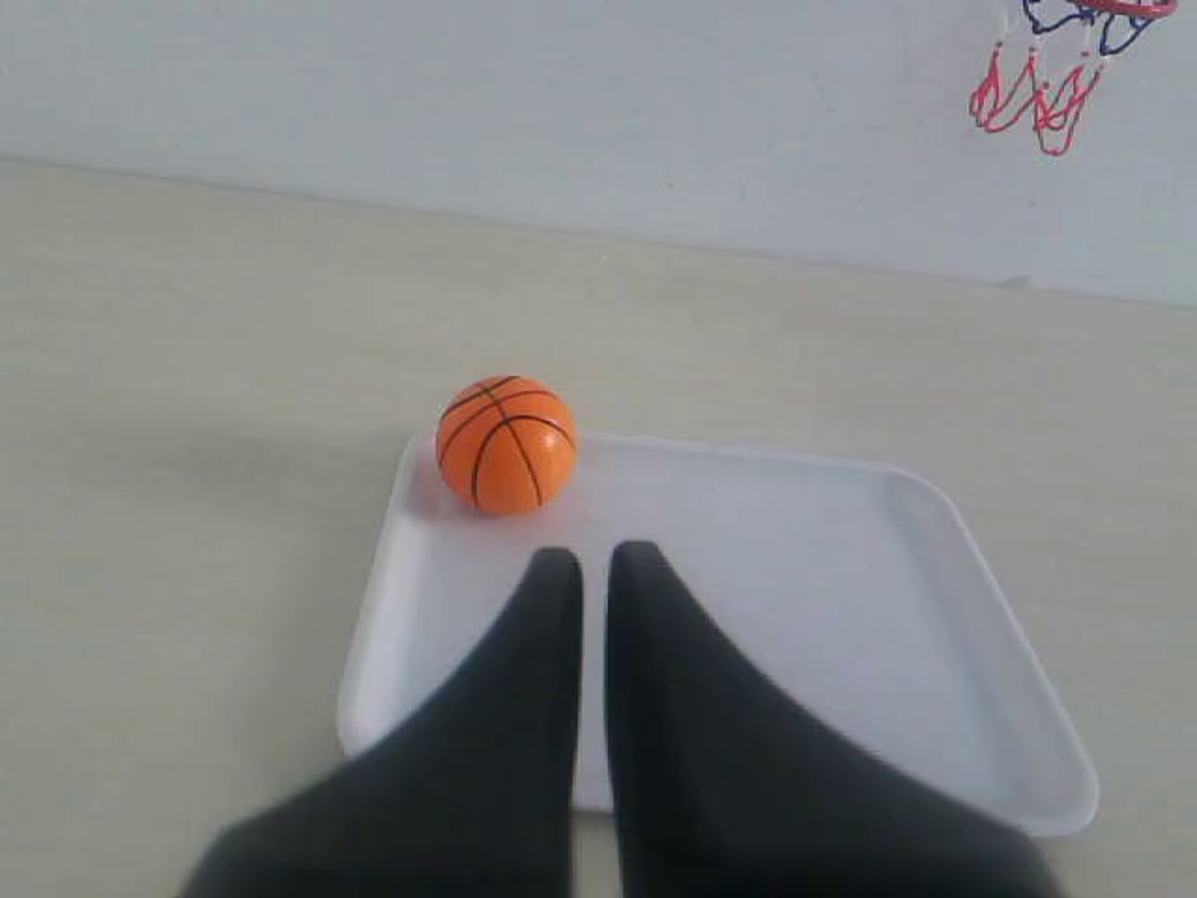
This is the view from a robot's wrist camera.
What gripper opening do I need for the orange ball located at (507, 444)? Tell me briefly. Approximately 0.058 metres.
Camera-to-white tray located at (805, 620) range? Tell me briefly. Approximately 0.377 metres.
